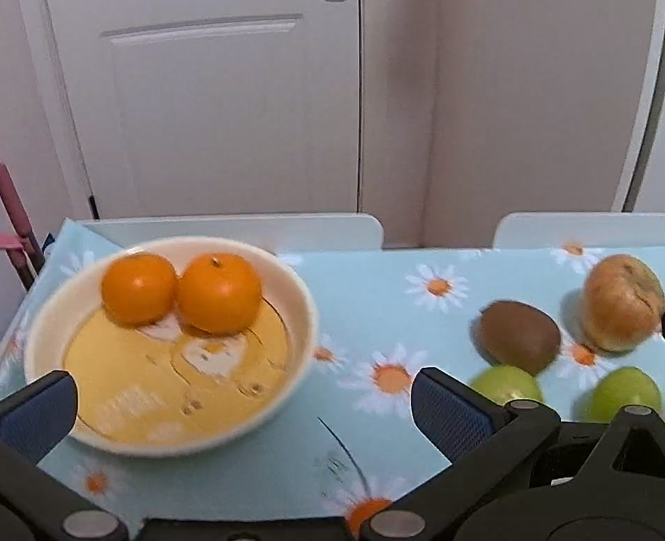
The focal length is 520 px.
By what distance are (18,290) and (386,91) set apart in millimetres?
1017

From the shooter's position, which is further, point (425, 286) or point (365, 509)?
point (425, 286)

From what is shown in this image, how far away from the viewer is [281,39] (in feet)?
3.743

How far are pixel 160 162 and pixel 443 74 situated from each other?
0.764 meters

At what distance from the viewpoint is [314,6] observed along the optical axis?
1093mm

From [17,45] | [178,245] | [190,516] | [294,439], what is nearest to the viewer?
[190,516]

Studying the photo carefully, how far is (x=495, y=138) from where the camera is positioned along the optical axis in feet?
2.923

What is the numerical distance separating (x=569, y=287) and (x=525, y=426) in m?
0.372

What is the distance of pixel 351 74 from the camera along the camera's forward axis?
1207mm

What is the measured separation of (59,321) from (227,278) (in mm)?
132

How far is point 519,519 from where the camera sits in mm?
63

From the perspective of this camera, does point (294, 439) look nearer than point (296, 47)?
Yes

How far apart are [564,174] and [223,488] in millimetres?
584

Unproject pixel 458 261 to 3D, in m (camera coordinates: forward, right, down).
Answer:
(0.444, 0.110, -0.007)

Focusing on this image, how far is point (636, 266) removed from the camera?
35.2 centimetres

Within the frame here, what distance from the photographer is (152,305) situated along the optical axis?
13.92 inches

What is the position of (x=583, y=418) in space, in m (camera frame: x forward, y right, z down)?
(0.320, 0.176, 0.100)

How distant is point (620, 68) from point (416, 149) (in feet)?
2.915

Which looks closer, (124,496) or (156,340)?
(124,496)

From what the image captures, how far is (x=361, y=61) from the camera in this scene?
1185 millimetres

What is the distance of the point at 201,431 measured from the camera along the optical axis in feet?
0.989

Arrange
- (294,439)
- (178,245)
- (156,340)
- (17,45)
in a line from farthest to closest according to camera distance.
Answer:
(17,45) > (178,245) > (156,340) > (294,439)

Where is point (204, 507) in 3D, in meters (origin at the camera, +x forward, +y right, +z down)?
(0.269, -0.068, 0.136)
